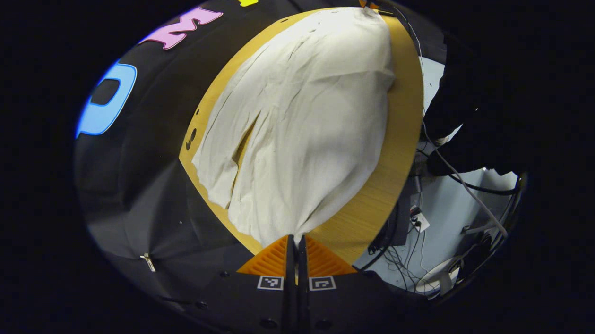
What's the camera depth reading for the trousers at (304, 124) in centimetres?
16.3 cm

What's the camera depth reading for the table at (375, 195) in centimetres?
13.5 cm

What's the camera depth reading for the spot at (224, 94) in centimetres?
35.6 cm

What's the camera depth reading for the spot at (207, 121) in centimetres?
41.5 cm

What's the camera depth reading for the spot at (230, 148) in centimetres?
27.3 cm

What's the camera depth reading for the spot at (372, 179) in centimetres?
13.8 cm

